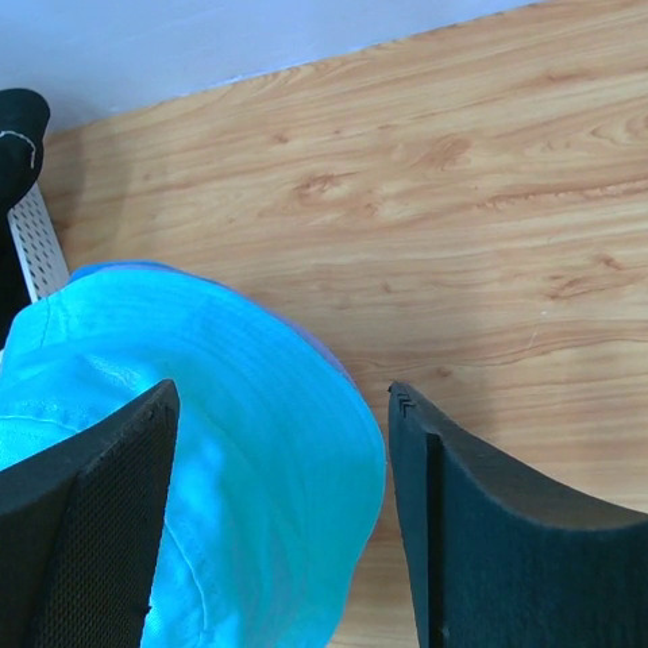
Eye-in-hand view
Advance the TCP 3 cm along its approach direction: would it remain short of the teal hat seen at <276, 498>?
Nope
